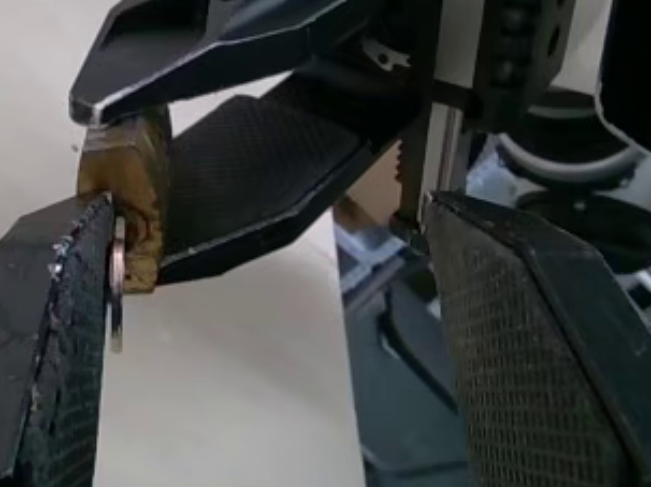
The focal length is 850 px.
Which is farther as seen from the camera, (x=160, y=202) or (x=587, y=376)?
(x=160, y=202)

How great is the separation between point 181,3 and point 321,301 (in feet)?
0.83

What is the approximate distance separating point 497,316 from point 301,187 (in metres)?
0.07

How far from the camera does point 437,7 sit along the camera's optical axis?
152mm

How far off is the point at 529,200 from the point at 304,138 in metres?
0.21

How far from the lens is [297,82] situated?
17.2cm

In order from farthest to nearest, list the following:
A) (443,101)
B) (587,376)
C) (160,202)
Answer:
(443,101), (160,202), (587,376)

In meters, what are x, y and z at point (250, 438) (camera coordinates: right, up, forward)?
(-0.024, -0.059, 0.265)

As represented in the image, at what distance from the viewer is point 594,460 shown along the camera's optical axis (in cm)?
6.8

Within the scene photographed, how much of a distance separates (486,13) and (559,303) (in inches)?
3.31

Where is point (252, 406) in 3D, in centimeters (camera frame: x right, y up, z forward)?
(-2.4, -5.2, 27.6)

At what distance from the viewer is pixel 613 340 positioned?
0.07 m

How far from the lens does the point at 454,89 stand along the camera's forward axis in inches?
6.24

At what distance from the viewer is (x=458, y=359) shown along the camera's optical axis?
0.10 m

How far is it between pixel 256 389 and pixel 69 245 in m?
0.21

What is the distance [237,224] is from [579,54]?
76mm

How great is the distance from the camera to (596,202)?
0.35 meters

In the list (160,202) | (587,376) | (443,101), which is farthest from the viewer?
(443,101)

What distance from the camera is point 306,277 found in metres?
0.36

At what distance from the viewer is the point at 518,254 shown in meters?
0.08

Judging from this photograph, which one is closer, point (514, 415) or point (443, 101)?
point (514, 415)

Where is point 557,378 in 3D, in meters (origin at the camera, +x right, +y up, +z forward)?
(0.018, -0.011, 0.073)
